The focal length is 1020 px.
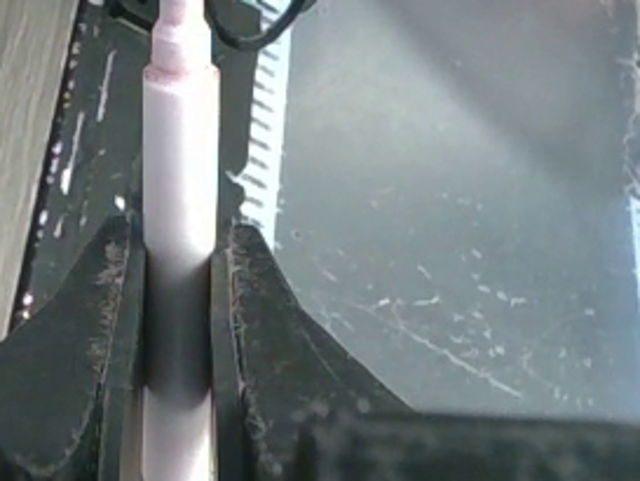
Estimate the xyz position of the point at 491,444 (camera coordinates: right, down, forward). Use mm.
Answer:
(6, 7, 36)

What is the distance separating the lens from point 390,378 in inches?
21.54

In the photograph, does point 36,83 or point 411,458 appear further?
point 36,83

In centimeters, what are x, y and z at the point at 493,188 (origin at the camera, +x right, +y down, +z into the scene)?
(10.7, -3.4, 66.1)

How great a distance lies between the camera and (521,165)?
69.3cm

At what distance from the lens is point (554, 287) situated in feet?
2.229

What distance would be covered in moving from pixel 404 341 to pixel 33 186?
0.753ft

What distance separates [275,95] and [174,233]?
0.421 metres

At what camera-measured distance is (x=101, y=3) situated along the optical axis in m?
0.473

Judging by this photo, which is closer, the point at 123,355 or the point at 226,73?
the point at 123,355

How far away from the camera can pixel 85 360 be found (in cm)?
9.2

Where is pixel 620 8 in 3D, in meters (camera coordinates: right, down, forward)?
(0.246, -0.194, 0.865)

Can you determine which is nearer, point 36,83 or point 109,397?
point 109,397

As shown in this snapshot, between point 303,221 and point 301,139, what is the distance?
47 mm

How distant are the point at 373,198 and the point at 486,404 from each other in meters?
0.132

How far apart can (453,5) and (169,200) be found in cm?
59.5

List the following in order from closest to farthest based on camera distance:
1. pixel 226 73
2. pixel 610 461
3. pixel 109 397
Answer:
pixel 610 461 → pixel 109 397 → pixel 226 73

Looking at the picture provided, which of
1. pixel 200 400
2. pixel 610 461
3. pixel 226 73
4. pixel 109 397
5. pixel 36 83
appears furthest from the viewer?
pixel 226 73

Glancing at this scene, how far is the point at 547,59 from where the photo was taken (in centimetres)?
75.5

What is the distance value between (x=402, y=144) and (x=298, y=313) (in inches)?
20.00

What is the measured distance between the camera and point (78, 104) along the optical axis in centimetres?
44.8

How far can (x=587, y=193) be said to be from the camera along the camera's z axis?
29.30 inches

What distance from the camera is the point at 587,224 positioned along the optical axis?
2.400 ft
